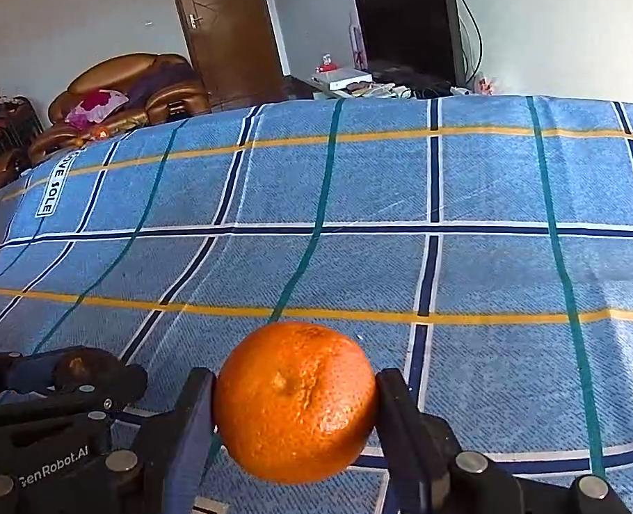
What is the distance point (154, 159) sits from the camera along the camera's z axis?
14.46 inches

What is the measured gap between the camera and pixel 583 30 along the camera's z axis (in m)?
0.917

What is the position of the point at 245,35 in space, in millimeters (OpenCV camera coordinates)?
(-698, -2260, 3903)

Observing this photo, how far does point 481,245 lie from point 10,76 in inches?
179.92

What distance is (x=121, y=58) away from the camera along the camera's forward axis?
331.5cm

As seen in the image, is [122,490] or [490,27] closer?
[122,490]

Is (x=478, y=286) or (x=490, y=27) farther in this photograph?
(x=490, y=27)

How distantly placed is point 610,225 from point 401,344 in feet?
0.552

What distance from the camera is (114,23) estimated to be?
332.0cm

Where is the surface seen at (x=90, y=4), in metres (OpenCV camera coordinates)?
(-2.110, -2.437, 3.131)

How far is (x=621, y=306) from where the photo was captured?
7.09 inches

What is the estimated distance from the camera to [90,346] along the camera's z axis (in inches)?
9.16

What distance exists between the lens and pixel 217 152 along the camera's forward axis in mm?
348

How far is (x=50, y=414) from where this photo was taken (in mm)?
128

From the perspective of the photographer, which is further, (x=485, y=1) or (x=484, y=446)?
(x=485, y=1)

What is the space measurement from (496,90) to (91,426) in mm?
1566

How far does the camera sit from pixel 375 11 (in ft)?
5.572

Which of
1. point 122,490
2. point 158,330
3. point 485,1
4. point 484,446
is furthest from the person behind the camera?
point 485,1

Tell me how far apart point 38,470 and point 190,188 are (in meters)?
0.275

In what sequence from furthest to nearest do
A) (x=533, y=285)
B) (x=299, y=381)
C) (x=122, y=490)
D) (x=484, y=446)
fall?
(x=533, y=285)
(x=484, y=446)
(x=299, y=381)
(x=122, y=490)

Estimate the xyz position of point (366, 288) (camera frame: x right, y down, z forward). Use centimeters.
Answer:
(2.8, 1.7, 23.3)

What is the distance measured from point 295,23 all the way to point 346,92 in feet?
6.824

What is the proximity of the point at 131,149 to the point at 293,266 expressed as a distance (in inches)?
9.22
